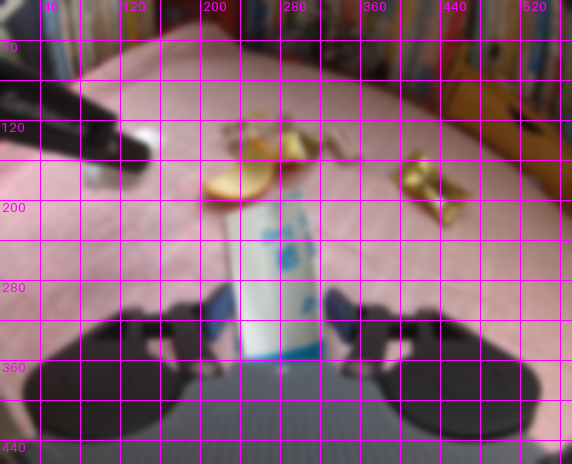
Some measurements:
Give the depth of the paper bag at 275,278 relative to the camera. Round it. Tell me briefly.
Roughly 16 cm.
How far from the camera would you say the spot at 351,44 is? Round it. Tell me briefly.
33 cm from the camera.
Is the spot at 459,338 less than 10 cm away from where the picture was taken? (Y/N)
Y
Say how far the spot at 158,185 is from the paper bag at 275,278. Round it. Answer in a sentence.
It comes to 13 cm.
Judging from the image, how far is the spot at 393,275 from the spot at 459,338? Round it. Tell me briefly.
Straight line: 11 cm.
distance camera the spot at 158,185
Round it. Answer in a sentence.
It's about 21 cm away.
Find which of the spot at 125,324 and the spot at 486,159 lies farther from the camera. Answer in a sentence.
The spot at 486,159, it's more distant.
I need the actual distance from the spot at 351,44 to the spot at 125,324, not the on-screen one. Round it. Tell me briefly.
44 cm or so.
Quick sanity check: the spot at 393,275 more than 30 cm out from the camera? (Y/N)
N
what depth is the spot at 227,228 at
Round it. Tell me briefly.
Estimated at 19 cm.
